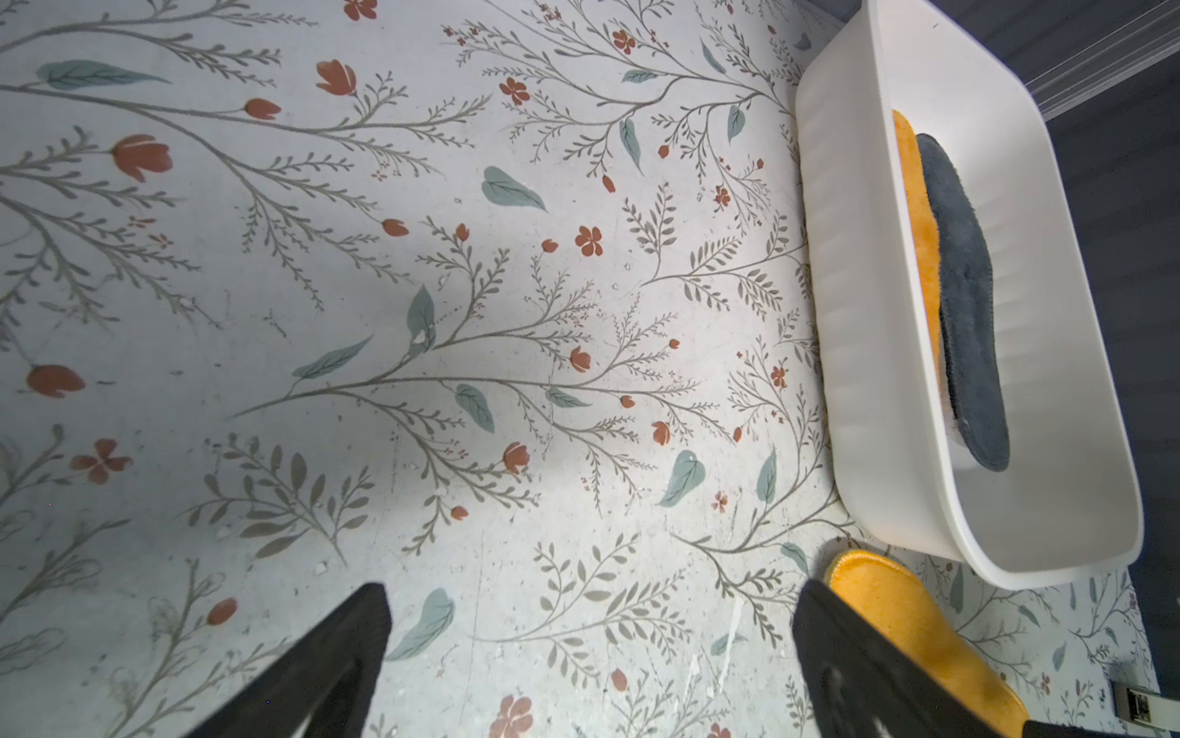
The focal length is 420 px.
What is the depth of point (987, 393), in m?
0.296
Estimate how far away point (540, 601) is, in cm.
17.4
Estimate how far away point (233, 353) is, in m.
0.145
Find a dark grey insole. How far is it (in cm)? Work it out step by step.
Pixel: (965, 270)
Edges: (949, 159), (987, 468)
Apparent size = √((987 - 949)² + (468 - 159)²) = 311 px
Physical size ≈ 24.0 cm
Depth = focal length · physical size / apparent size = 420 · 24.0 / 311 = 32.4 cm
